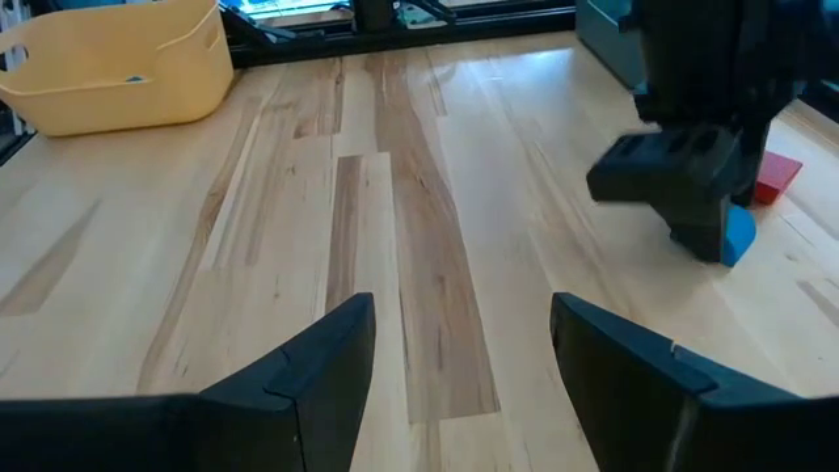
> After a vertical cut through the gripper's center, which piece, right or left, should I keep to get rid of the blue block at [741, 230]?
left
> If the camera rolled a full turn around its lens axis, which side of the image would the blue block at [741, 230] be on, right or left?
right
